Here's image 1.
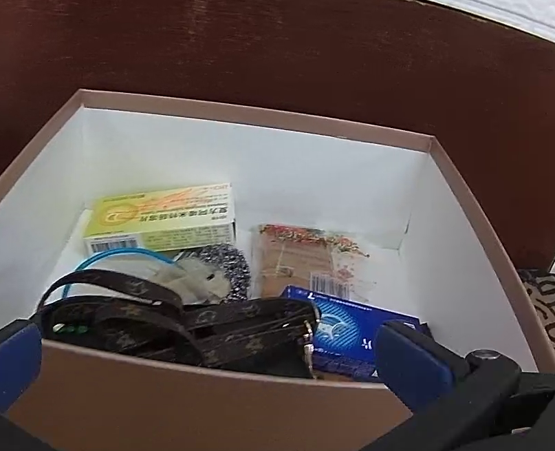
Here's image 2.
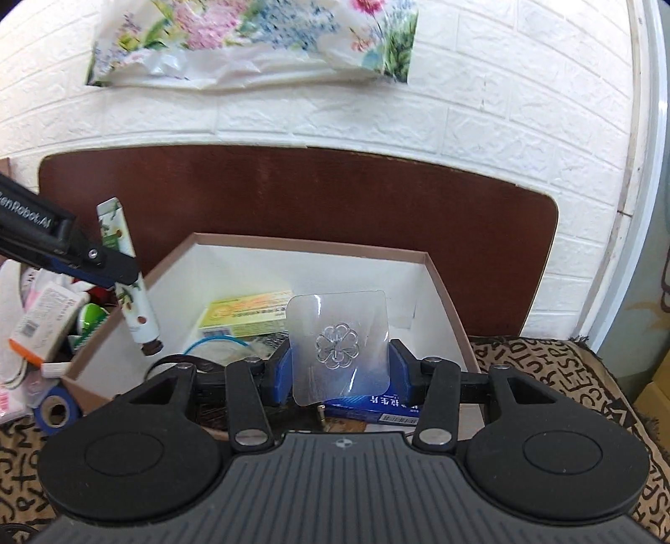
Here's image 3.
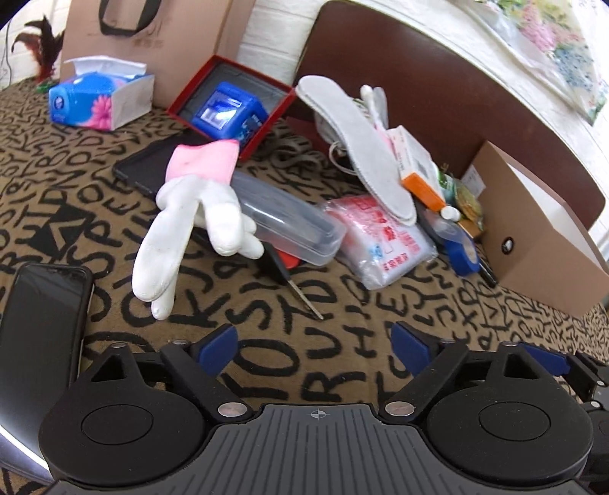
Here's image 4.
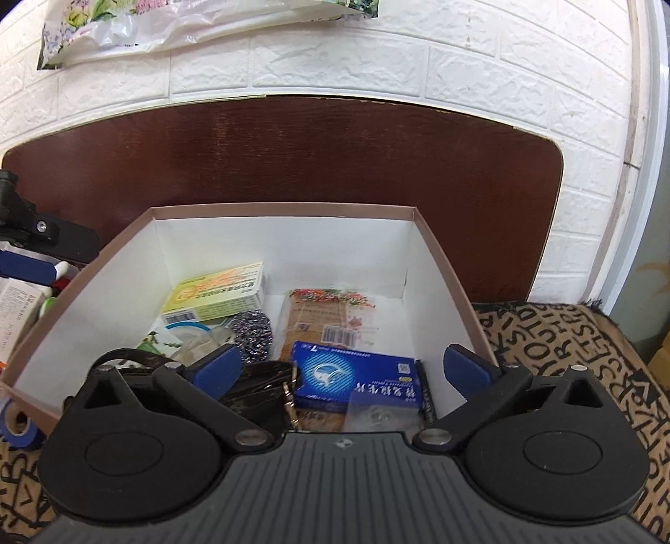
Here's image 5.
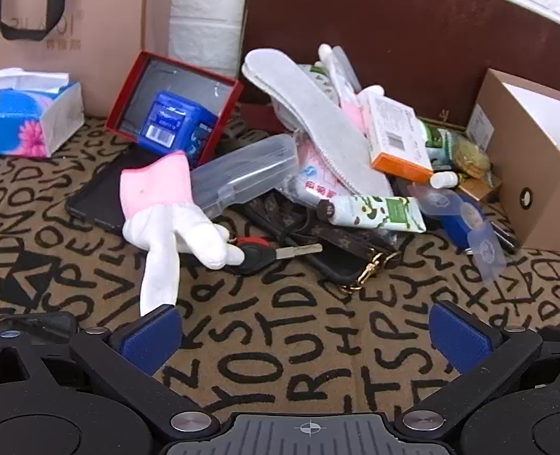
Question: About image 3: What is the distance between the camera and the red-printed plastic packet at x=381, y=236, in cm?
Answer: 25.3 cm

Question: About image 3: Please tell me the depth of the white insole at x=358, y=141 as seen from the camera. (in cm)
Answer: 29.1 cm

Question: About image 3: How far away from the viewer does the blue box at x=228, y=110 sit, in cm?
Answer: 24.2 cm

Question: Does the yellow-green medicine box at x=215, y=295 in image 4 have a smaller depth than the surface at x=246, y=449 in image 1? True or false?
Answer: false

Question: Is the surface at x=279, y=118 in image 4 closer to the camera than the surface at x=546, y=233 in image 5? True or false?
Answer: true

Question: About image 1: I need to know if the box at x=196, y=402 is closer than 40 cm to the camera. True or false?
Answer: true

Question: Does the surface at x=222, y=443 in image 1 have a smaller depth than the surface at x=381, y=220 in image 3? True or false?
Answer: true

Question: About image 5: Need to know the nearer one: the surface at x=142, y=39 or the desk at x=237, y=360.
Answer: the desk at x=237, y=360

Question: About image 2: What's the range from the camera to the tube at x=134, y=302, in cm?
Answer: 17.4 cm

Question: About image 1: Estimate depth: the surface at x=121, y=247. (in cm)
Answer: 38.9 cm

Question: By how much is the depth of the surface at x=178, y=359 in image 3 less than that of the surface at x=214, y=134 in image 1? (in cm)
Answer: 33.3 cm

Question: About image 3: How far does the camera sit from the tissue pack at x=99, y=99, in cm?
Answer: 22.6 cm

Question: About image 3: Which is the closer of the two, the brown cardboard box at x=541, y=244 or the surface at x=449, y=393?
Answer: the surface at x=449, y=393

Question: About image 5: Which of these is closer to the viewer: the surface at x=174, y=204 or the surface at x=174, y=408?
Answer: the surface at x=174, y=408

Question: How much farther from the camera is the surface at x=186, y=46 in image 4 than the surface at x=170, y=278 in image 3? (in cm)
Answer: 11.2 cm

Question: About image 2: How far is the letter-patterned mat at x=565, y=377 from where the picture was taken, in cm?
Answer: 35.1 cm

